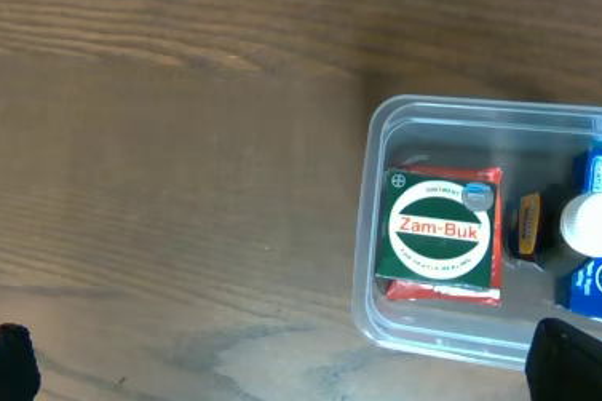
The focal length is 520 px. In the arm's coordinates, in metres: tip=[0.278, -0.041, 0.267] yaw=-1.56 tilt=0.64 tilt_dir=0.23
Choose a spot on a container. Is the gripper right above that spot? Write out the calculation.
Container: at (441, 323)
Going straight down, the gripper lands at: (328, 277)
Error right in the picture ≈ 0.076 m
Error up in the picture ≈ -0.029 m
Picture right, in the arm's axes = (cos(yaw), sin(yaw)) = (cos(-1.56), sin(-1.56)) = (0.011, -1.000)
Picture up, in the arm's axes = (-sin(yaw), cos(yaw)) = (1.000, 0.011)
Move = error right × picture right + error up × picture up = 0.076 × (0.011, -1.000) + (-0.029) × (1.000, 0.011) = (-0.028, -0.076) m
Goal = tip + move = (0.278, -0.041) + (-0.028, -0.076) = (0.250, -0.117) m
Length of the move = √((-0.028)² + (-0.076)²) = 0.081 m
Lined up (within 0.02 m)? 0.081 ≥ 0.02, so no
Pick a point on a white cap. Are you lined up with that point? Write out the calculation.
White cap: at (601, 219)
Going straight down, the gripper lands at: (328, 277)
Error right in the picture ≈ 0.135 m
Error up in the picture ≈ 0.036 m
Picture right, in the arm's axes = (cos(yaw), sin(yaw)) = (cos(-1.56), sin(-1.56)) = (0.011, -1.000)
Picture up, in the arm's axes = (-sin(yaw), cos(yaw)) = (1.000, 0.011)
Move = error right × picture right + error up × picture up = 0.135 × (0.011, -1.000) + 0.036 × (1.000, 0.011) = (0.037, -0.135) m
Goal = tip + move = (0.278, -0.041) + (0.037, -0.135) = (0.315, -0.176) m
Length of the move = √(0.037² + (-0.135)²) = 0.140 m
Lined up (within 0.02 m)? 0.140 ≥ 0.02, so no
